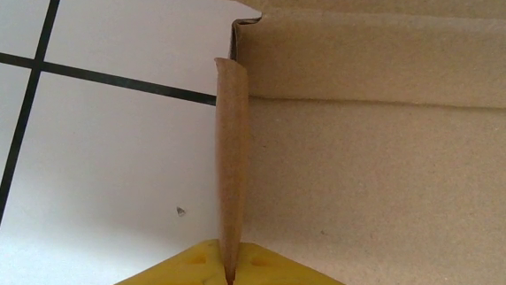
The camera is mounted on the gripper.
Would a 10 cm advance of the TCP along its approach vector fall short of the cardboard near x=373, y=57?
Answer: no
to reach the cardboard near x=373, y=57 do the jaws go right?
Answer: yes
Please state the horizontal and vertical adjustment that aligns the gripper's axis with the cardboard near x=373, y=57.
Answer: right by 5.4 cm / up by 4.1 cm
